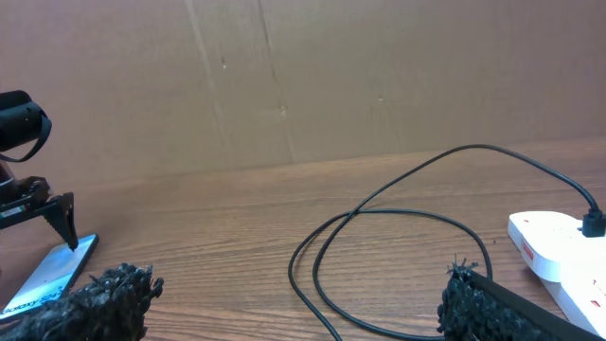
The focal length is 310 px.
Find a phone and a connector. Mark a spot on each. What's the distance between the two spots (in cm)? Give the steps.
Phone: pixel (49, 283), depth ≈ 42.3 cm
Connector: pixel (594, 219), depth ≈ 24.9 cm
Difference in the image plane ≈ 60.0 cm
Depth difference = 42.3 - 24.9 = 17.4 cm
Total distance = √(difference in the image plane² + depth difference²) = √(60.0² + 17.4²) = 62.5 cm
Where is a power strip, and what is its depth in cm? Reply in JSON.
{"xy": [562, 255], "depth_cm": 25.6}
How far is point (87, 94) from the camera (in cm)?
69.7
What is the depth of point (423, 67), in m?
0.54
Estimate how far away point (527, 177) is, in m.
0.45
